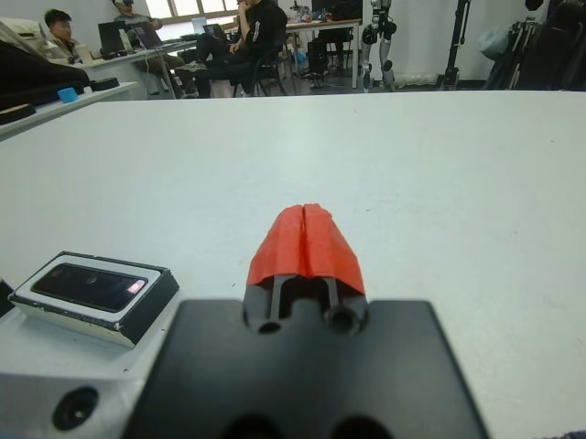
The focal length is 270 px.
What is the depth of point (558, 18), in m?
1.194
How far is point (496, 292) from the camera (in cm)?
16.8
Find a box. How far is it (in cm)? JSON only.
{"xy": [124, 325], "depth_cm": 15.9}
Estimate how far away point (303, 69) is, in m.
3.405
